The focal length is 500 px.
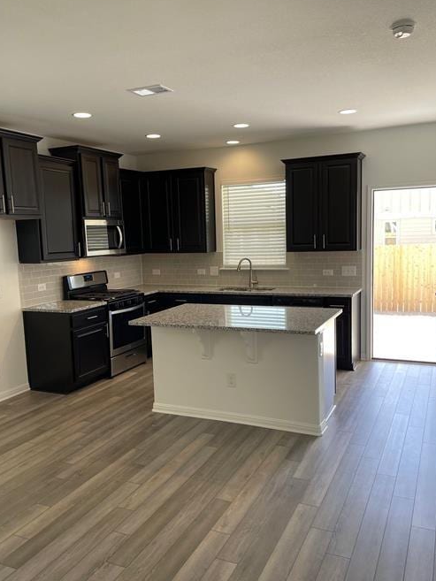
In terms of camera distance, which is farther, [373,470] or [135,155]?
[135,155]

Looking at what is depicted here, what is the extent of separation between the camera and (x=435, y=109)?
4872mm

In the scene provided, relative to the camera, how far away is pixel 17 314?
5165 millimetres

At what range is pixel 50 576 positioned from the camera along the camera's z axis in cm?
237

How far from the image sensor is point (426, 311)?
8210mm

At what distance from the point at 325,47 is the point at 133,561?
121 inches

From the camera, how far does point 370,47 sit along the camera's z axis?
3.10 meters

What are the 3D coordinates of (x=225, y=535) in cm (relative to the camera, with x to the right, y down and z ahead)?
(4, 132, 266)

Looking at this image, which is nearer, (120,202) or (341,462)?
(341,462)

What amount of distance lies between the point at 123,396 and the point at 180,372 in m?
0.89

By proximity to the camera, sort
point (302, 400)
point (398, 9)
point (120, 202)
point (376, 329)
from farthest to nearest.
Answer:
point (376, 329)
point (120, 202)
point (302, 400)
point (398, 9)

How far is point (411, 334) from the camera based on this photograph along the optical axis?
7.38m

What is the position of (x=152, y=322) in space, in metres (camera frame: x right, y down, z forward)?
(-0.55, 0.27, 4.16)

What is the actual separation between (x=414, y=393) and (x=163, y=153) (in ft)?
14.7

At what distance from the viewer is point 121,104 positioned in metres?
4.23

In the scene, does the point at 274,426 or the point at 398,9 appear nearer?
the point at 398,9

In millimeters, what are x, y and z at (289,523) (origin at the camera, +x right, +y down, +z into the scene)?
(396, 1294, 2750)

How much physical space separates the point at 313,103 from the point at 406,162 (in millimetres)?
1785

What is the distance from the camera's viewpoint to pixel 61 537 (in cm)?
268

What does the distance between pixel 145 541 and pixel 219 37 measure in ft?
9.19

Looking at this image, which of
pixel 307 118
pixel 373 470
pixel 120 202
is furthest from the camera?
pixel 120 202

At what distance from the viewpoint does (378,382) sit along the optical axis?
5237 millimetres

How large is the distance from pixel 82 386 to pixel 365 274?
3.53 metres
